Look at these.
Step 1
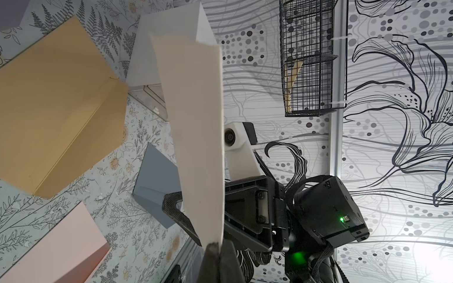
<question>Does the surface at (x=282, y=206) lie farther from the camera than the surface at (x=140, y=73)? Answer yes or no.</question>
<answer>No.</answer>
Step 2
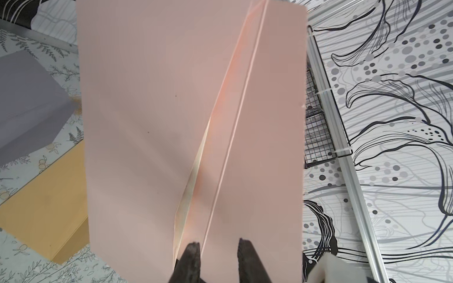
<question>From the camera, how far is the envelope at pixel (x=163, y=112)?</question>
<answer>The envelope at pixel (x=163, y=112) lies at roughly 10.7 cm from the camera.</answer>
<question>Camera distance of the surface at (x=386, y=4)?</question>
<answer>Along the camera's viewing axis, the surface at (x=386, y=4) is 50.9 cm out.</answer>
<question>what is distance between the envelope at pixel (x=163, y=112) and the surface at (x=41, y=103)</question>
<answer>Taking depth into account, the envelope at pixel (x=163, y=112) and the surface at (x=41, y=103) are 40.0 cm apart.</answer>
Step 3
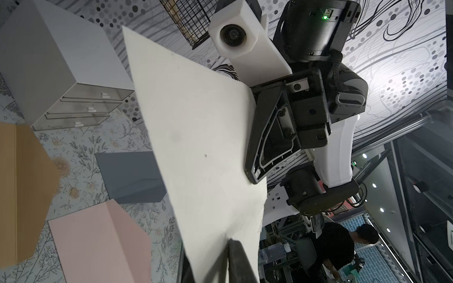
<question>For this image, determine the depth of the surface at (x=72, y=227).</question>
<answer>Along the camera's viewing axis, the surface at (x=72, y=227) is 34.9 cm out.</answer>
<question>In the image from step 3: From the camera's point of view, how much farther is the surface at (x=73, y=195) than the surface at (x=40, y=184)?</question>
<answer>Seen from the camera, the surface at (x=73, y=195) lies further off than the surface at (x=40, y=184) by about 6.1 cm.</answer>
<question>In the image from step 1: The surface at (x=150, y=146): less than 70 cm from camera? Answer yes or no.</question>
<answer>Yes.</answer>
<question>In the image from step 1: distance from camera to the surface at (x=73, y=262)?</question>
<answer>The surface at (x=73, y=262) has a depth from the camera of 28.5 cm.</answer>
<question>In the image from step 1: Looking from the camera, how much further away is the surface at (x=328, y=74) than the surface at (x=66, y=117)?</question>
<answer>The difference in camera distance, the surface at (x=328, y=74) minus the surface at (x=66, y=117), is 26.9 cm.</answer>
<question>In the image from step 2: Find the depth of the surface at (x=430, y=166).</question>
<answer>The image puts the surface at (x=430, y=166) at a depth of 46.9 cm.</answer>
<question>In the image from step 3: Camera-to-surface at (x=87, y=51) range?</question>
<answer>Seen from the camera, the surface at (x=87, y=51) lies at a depth of 37.4 cm.</answer>
